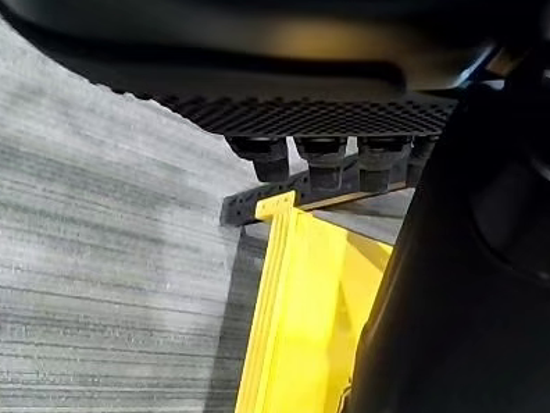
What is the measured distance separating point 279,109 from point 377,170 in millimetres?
81

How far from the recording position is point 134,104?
66.0 centimetres

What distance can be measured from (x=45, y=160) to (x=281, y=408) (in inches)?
16.85

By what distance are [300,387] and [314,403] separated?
29 millimetres

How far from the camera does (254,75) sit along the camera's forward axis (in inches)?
2.56

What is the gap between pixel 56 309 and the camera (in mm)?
586

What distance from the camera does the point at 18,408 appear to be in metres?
0.557

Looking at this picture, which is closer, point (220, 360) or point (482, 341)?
point (482, 341)

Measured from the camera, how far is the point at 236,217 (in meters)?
0.650

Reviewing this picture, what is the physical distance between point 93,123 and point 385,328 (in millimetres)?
630

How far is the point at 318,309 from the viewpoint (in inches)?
20.37

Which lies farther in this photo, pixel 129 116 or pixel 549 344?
pixel 129 116

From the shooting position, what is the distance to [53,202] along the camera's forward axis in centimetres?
59.8

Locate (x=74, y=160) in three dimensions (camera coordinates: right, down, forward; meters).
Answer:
(-0.258, -0.060, 0.615)

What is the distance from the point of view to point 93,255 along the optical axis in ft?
2.012

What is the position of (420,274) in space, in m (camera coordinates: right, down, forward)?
(0.024, 0.011, 0.066)

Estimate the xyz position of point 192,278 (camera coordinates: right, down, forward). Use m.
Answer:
(-0.122, 0.111, 0.671)

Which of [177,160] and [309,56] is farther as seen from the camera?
[177,160]

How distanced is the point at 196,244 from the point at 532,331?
641mm

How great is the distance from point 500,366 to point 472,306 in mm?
13

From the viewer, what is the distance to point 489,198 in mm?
56
